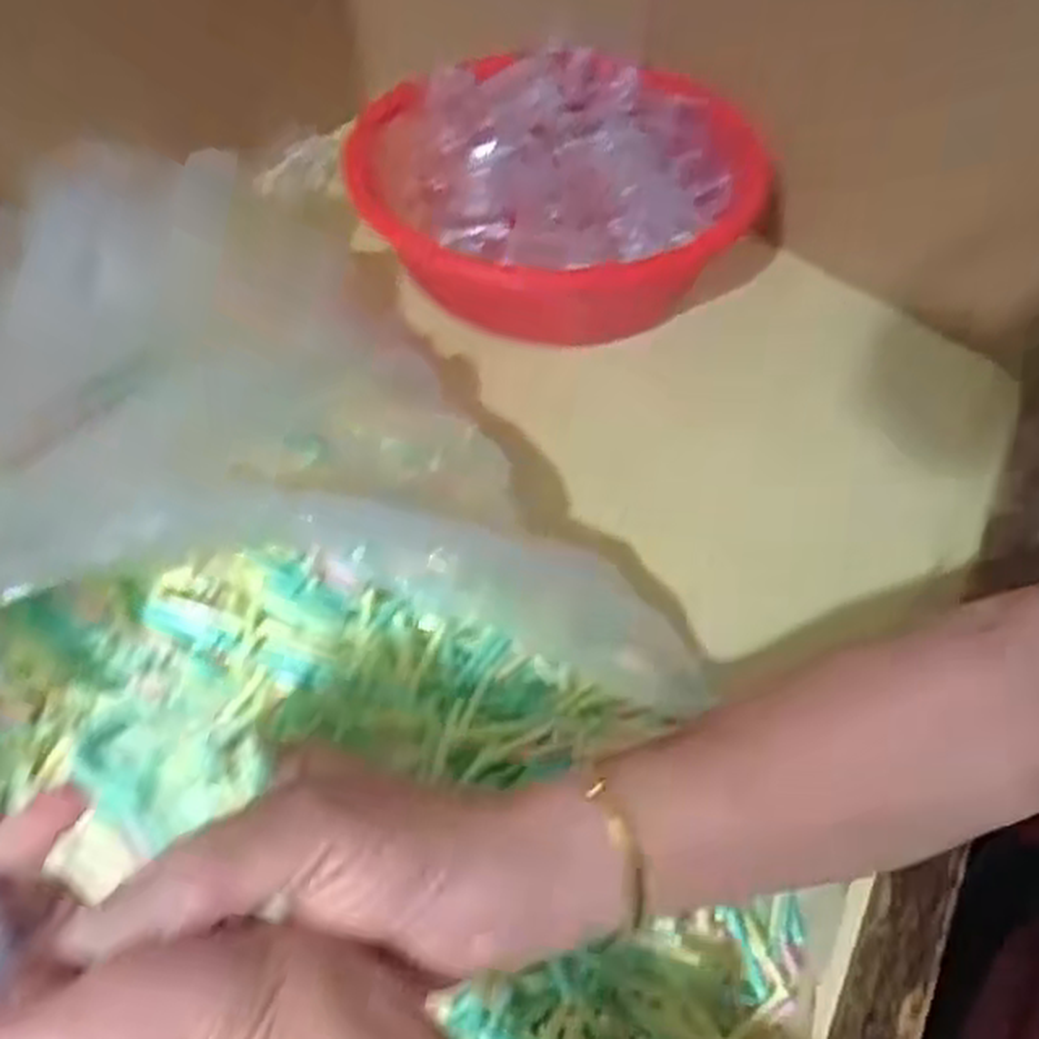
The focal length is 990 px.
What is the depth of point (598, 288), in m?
0.586
